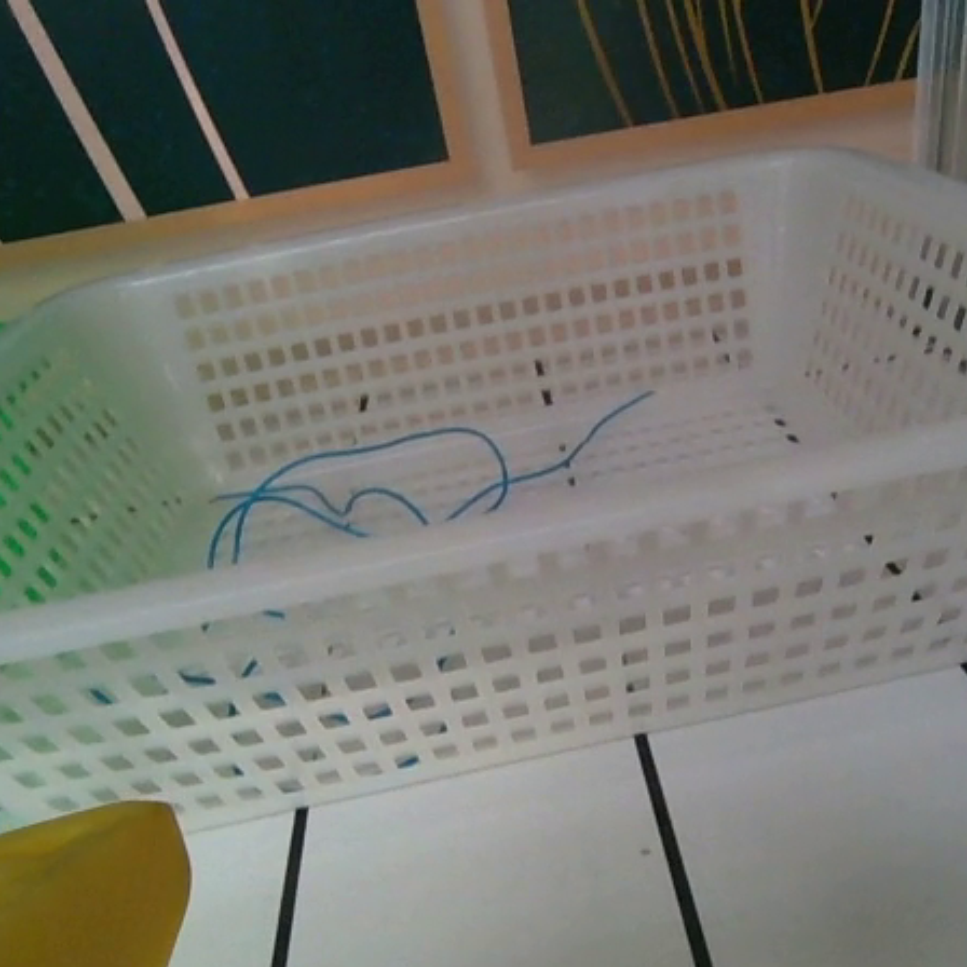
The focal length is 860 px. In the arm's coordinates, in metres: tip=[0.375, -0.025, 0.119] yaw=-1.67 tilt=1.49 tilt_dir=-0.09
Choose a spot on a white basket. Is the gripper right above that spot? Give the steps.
White basket: at (905, 372)
Spot straight below the gripper: below the picture
Offset right in the picture ≈ 0.111 m
Offset up in the picture ≈ 0.232 m
Picture right, in the arm's axes = (cos(yaw), sin(yaw)) = (cos(-1.67), sin(-1.67)) = (-0.099, -0.995)
Picture up, in the arm's axes = (-sin(yaw), cos(yaw)) = (0.995, -0.099)
Move = offset right × picture right + offset up × picture up = 0.111 × (-0.099, -0.995) + 0.232 × (0.995, -0.099) = (0.220, -0.133) m
New position = tip + move = (0.375, -0.025) + (0.220, -0.133) = (0.595, -0.158) m
Length of the move = √(0.220² + (-0.133)²) = 0.257 m
Lined up (within 0.02 m)? 0.257 ≥ 0.02, so no
